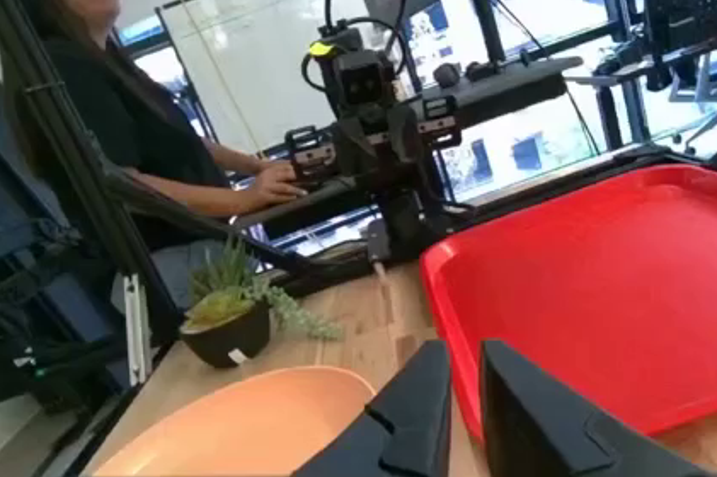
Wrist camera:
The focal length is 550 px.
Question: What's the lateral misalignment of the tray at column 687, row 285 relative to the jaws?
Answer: right by 0.220 m

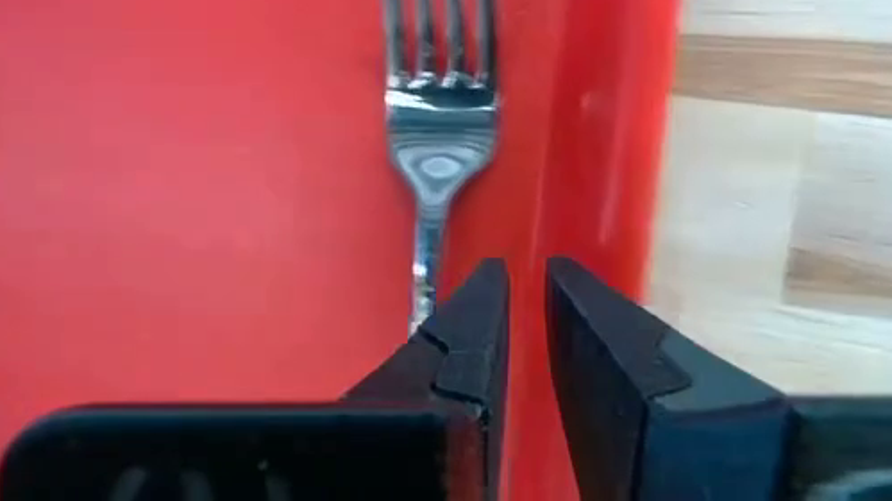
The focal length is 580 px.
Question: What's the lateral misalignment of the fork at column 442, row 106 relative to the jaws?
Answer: left by 0.018 m

